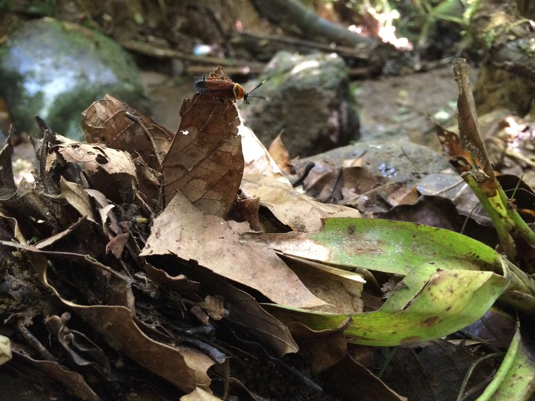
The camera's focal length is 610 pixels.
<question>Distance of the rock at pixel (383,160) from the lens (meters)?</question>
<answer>Approximately 0.377 m</answer>
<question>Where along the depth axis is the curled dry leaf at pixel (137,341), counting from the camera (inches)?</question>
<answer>Approximately 7.6 in</answer>
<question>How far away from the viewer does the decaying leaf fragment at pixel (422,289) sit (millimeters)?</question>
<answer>Approximately 203 mm</answer>
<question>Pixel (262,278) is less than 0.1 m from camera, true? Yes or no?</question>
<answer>No</answer>
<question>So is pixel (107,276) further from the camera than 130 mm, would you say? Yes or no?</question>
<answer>Yes</answer>
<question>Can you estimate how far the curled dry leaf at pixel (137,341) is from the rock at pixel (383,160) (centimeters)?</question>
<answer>Approximately 22.7 cm</answer>
